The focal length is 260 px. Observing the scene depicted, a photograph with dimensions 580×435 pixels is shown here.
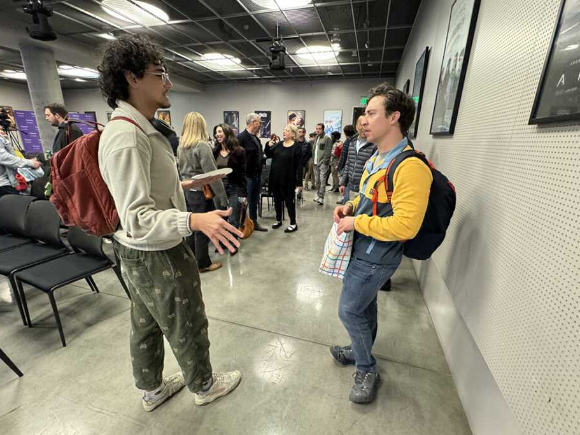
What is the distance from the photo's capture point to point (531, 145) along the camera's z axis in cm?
95

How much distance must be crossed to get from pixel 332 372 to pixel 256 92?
10.6 meters

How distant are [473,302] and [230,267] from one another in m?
2.35

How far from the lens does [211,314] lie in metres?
2.18

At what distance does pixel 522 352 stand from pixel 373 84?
9911 mm

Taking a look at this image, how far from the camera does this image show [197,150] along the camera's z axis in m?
2.42

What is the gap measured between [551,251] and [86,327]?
274cm

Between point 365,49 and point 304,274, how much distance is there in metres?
6.05

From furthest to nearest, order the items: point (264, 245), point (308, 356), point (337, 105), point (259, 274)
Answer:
point (337, 105)
point (264, 245)
point (259, 274)
point (308, 356)

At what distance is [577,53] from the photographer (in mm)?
741

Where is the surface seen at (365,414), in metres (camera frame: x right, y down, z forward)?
(0.40, 1.06, 1.39)

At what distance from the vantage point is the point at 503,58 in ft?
4.09

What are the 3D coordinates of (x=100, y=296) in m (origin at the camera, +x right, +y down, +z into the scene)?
(-1.74, 0.73, 2.37)

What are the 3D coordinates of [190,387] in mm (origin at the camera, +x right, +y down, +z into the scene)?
(-511, 872, 1324)

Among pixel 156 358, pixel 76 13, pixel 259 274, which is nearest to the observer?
pixel 156 358

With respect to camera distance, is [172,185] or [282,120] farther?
[282,120]

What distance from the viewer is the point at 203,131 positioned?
249 centimetres

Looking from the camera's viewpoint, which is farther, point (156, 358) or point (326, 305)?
point (326, 305)

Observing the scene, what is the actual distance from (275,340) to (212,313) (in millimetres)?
634

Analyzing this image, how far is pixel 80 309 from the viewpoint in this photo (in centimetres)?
218

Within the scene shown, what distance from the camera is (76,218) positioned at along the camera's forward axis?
984 millimetres

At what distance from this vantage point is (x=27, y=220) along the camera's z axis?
227 centimetres

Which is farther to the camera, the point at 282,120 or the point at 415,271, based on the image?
the point at 282,120
